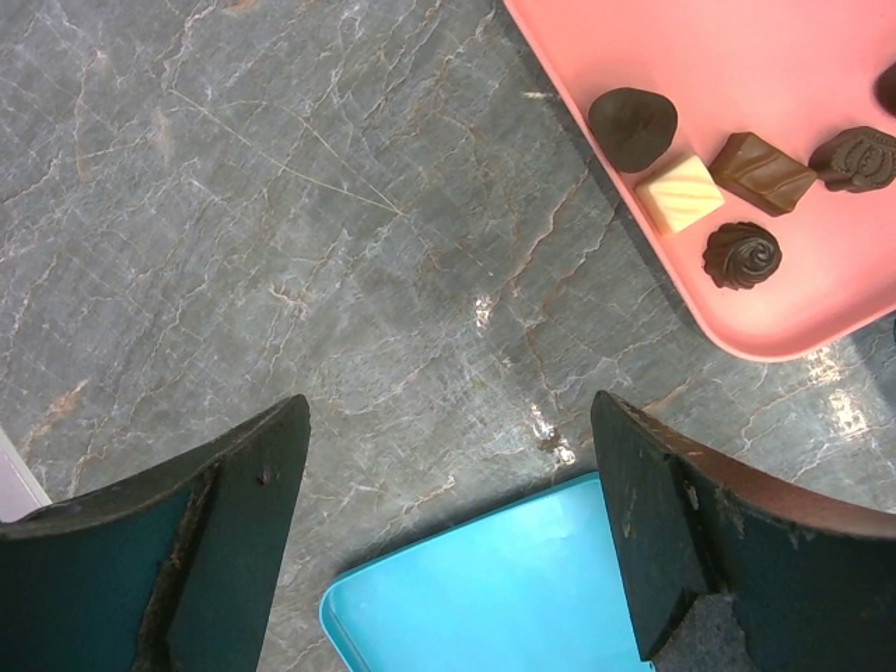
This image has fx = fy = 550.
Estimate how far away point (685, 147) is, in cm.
22.8
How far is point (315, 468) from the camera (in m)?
0.291
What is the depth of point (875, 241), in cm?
22.5
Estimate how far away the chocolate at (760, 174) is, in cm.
20.9
